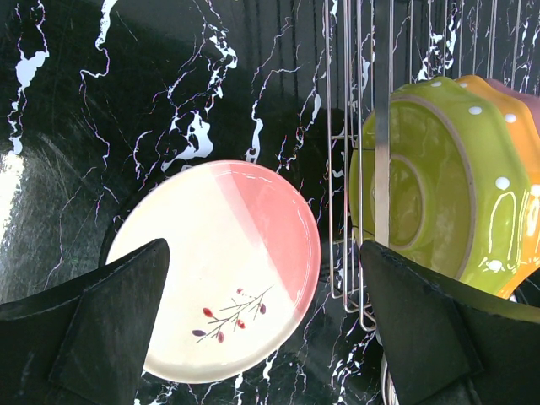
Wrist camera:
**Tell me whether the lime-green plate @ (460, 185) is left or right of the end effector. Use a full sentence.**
Horizontally, the lime-green plate @ (460, 185) is offset from the gripper to the right.

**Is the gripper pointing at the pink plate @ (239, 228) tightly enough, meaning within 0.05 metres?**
Nope.

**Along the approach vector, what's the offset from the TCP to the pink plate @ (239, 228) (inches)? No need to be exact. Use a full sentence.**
The pink plate @ (239, 228) lies ahead of the gripper tips, along the gripper axis, by 4 inches.

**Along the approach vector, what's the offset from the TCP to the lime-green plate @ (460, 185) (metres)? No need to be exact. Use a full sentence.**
Counting only the direction the gripper points, the lime-green plate @ (460, 185) is ahead of the jaw tips by 0.06 metres.

